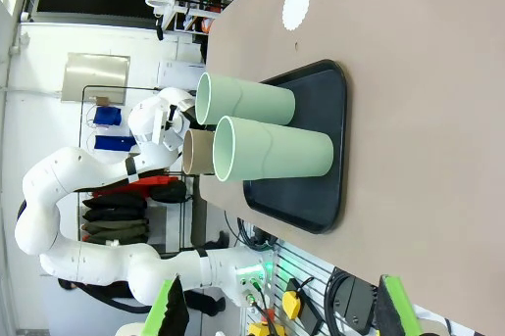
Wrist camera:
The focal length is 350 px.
The object referred to as the green cup at (249, 149) is roughly 17.3 cm long.
The span of the green cup at (249, 149) from edge to edge is 7.2 cm.
Of the cardboard tube at (197, 163) and the green cup at (249, 149), nearest the camera position is the green cup.
